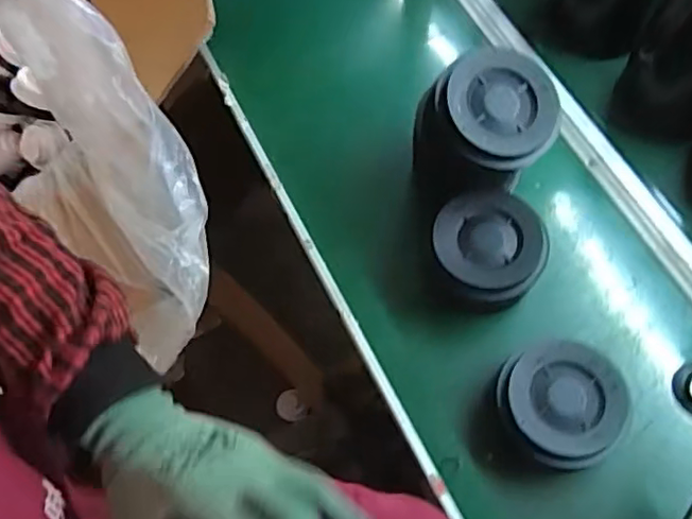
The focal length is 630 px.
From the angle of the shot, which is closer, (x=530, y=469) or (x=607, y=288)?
(x=530, y=469)

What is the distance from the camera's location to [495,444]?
23.98 inches

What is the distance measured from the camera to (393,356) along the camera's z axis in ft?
2.20

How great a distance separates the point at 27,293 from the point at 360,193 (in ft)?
1.51

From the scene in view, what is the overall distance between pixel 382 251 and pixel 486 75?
218 mm

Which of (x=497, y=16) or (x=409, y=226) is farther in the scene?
(x=497, y=16)

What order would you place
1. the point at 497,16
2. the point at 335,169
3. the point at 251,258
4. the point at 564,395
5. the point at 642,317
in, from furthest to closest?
the point at 251,258 > the point at 497,16 > the point at 335,169 > the point at 642,317 > the point at 564,395

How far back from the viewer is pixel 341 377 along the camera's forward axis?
61.76 inches

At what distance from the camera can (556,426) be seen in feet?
1.86

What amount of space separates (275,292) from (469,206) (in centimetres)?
104.5

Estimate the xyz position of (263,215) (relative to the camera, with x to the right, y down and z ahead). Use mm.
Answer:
(-212, -108, 1666)

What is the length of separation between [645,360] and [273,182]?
479mm

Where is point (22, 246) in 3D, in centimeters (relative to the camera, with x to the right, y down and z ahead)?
(-20.0, -0.6, 40.0)

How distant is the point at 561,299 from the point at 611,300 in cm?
5.6

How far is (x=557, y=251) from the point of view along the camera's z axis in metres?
0.70

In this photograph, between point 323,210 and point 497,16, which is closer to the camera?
point 323,210

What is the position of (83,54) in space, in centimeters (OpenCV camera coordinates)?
(-27.0, -20.9, 68.2)

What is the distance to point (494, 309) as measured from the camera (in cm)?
67.0

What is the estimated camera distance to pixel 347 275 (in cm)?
72.5

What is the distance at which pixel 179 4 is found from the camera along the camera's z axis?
978mm

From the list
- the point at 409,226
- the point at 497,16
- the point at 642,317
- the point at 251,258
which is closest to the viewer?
the point at 642,317

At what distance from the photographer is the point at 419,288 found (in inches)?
27.47

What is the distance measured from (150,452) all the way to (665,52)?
2.389 feet
